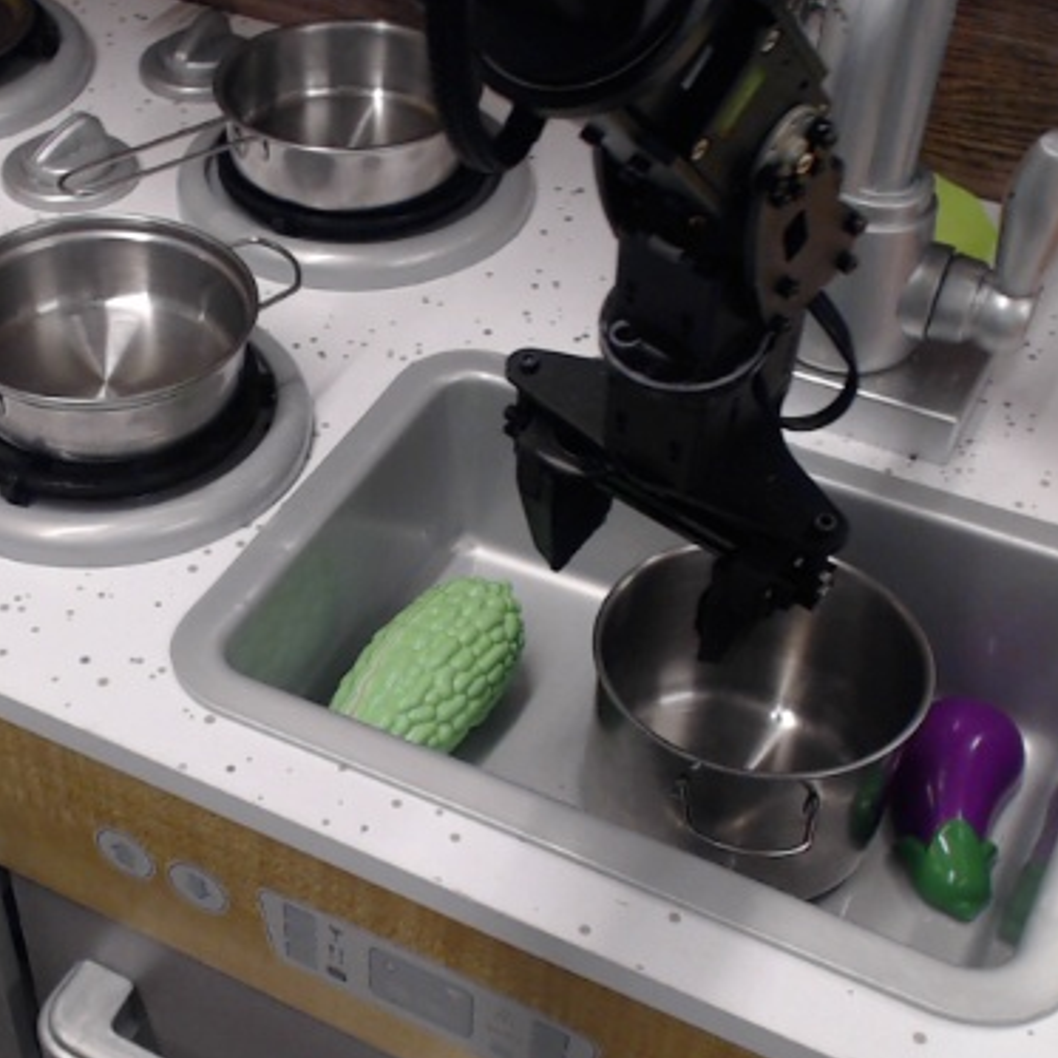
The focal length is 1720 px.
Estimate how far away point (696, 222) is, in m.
0.38
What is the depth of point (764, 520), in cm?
43.3
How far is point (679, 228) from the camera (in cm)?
38.1
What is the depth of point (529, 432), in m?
0.47
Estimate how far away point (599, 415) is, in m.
0.46
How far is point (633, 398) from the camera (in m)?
0.43
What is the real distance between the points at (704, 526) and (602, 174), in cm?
11.0
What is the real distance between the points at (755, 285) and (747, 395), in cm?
6.3
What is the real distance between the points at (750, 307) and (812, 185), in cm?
3.7
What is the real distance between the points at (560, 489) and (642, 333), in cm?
7.8
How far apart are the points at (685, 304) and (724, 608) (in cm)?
10.0
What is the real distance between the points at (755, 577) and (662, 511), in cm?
3.5
